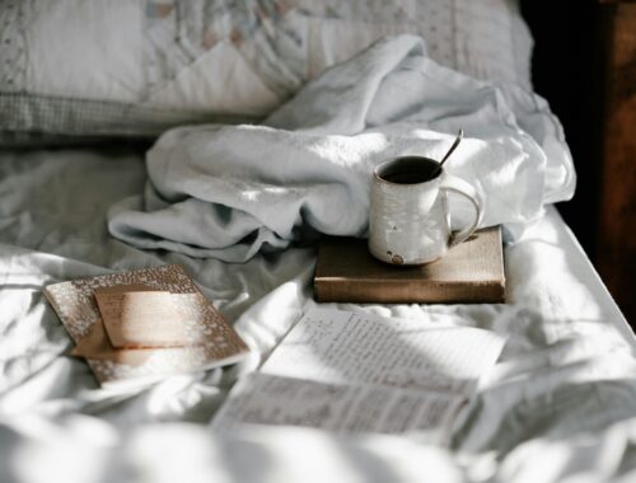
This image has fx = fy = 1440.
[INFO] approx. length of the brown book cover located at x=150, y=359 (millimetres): 196
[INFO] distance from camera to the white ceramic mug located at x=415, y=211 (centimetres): 147.4
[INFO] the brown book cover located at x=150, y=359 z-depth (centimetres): 137.7
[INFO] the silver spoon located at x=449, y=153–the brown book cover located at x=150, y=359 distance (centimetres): 38.1
